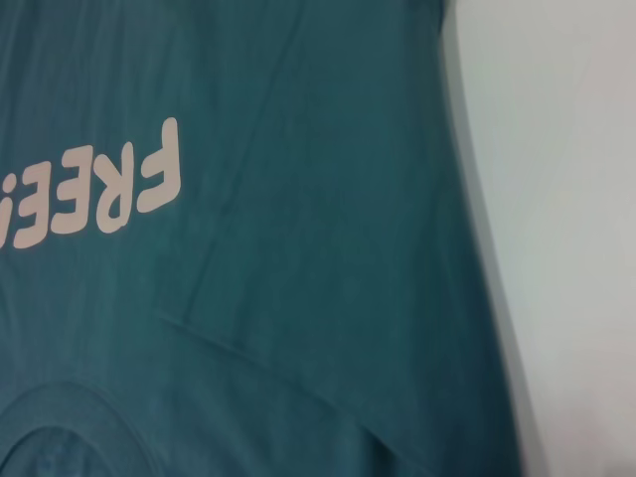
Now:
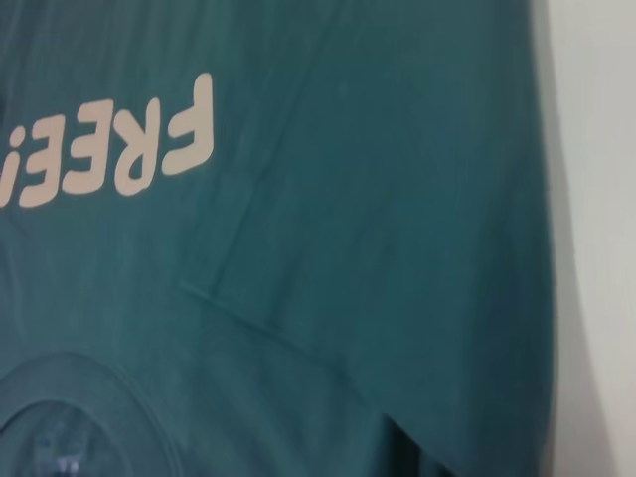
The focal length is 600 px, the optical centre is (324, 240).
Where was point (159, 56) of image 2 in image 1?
[130, 103]
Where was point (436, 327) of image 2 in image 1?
[375, 339]
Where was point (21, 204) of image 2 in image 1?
[15, 246]
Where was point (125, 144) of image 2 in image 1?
[104, 186]
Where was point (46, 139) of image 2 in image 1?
[35, 184]
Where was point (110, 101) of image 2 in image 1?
[90, 147]
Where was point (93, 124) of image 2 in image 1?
[76, 169]
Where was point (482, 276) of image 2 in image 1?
[412, 292]
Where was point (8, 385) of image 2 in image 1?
[11, 414]
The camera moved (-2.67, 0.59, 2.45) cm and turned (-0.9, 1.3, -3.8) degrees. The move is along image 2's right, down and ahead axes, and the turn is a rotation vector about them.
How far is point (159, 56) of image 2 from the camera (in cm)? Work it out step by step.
Same point in image 1: (130, 103)
Lens distortion: small
Corrected for the turn = (130, 103) rotated by (0.9, -1.3, 3.8) degrees = (124, 79)
Parallax in x = 124 − 159 = -35 px
Pixels from centre = 124 − 324 = -200 px
Depth = (focal length × move right − pixels from centre × move ahead) ÷ parallax = (600 × (-2.67) − (-200) × 2.45) ÷ (-35) = (-1602 − (-490)) ÷ (-35) = -1112 ÷ (-35) = 31.8 cm
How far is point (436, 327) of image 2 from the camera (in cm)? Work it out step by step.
Same point in image 1: (375, 339)
Lens distortion: small
Corrected for the turn = (375, 339) rotated by (0.9, -1.3, 3.8) degrees = (355, 332)
Parallax in x = 355 − 436 = -81 px
Pixels from centre = 355 − 324 = 31 px
Depth = (focal length × move right − pixels from centre × move ahead) ÷ parallax = (600 × (-2.67) − 31 × 2.45) ÷ (-81) = (-1602 − 75.95) ÷ (-81) = -1677.95 ÷ (-81) = 20.7 cm
